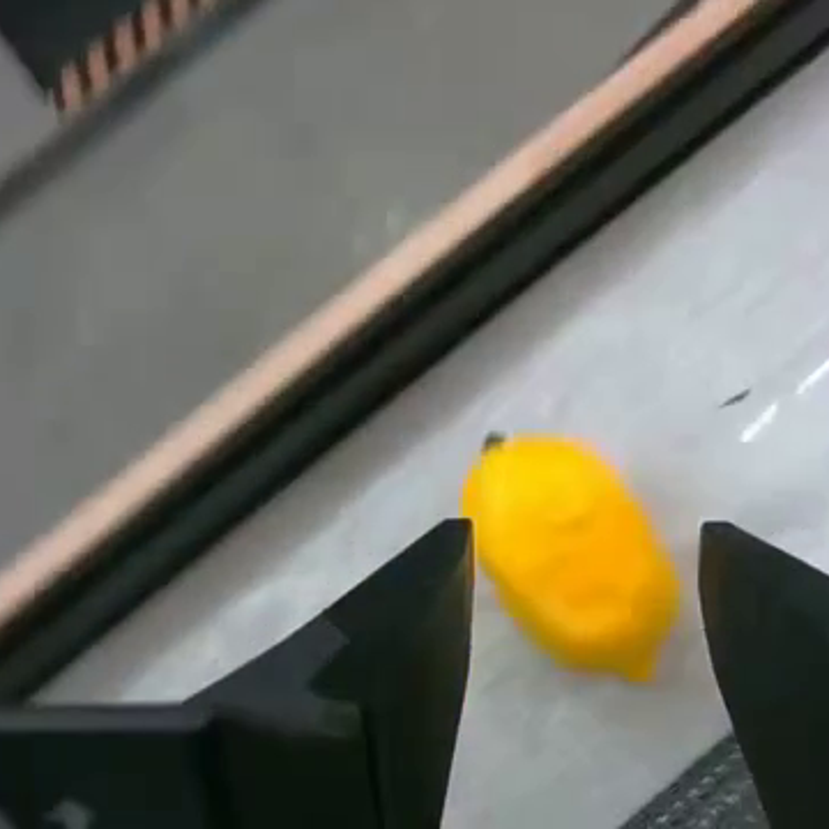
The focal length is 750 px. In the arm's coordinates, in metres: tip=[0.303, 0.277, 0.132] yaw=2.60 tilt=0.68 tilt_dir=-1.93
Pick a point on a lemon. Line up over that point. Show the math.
Lemon: pixel (567, 544)
Spot straight below the gripper: (611, 599)
Offset right in the picture ≈ -0.010 m
Offset up in the picture ≈ 0.014 m
Picture right, in the arm's axes = (cos(yaw), sin(yaw)) = (cos(2.60), sin(2.60)) = (-0.857, 0.516)
Picture up, in the arm's axes = (-sin(yaw), cos(yaw)) = (-0.516, -0.857)
Move = offset right * picture right + offset up * picture up = -0.010 * (-0.857, 0.516) + 0.014 * (-0.516, -0.857) = (0.001, -0.017) m
Target = tip + move = (0.303, 0.277) + (0.001, -0.017) = (0.304, 0.260) m
Length of the move = sqrt(0.001^2 + (-0.017)^2) = 0.017 m
Lined up to begin with (within 0.02 m)? 0.017 < 0.02, so yes
